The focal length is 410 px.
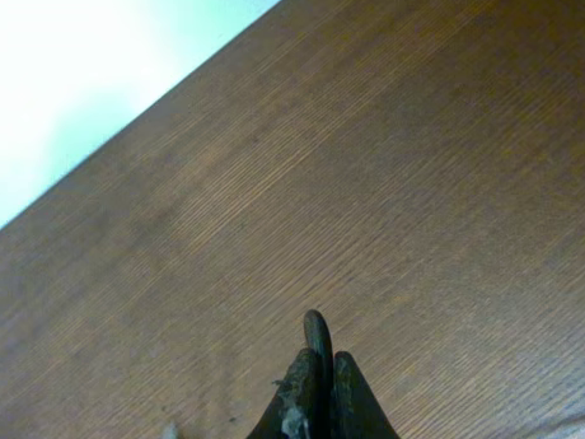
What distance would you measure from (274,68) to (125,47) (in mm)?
123

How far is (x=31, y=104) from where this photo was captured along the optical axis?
33.4cm

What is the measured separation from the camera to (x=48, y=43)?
0.308 meters

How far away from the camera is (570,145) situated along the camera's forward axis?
0.295 metres

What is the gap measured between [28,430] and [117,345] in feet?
0.312

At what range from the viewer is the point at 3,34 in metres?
0.288

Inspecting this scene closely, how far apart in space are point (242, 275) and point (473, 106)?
0.760ft

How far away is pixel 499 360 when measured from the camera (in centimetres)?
27.0

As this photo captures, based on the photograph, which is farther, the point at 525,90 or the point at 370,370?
the point at 525,90

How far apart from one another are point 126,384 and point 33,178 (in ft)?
0.661

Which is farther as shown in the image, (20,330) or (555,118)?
(20,330)

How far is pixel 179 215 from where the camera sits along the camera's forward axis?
1.193ft

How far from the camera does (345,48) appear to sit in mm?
367

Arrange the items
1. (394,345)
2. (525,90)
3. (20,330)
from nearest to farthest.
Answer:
(394,345) → (525,90) → (20,330)

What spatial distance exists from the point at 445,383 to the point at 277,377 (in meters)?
0.120

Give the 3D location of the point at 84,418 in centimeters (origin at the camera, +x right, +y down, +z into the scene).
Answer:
(-16.2, 15.5, 33.6)

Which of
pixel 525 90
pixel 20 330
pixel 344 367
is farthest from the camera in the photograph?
pixel 20 330

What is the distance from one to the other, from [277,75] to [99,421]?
1.054 ft

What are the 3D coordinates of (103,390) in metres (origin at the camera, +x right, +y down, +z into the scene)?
(-0.148, 0.135, 0.338)

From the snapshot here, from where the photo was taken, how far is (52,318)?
14.47 inches

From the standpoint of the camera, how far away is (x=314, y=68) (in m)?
0.370

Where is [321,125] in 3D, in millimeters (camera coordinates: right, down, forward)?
(25, -81, 353)
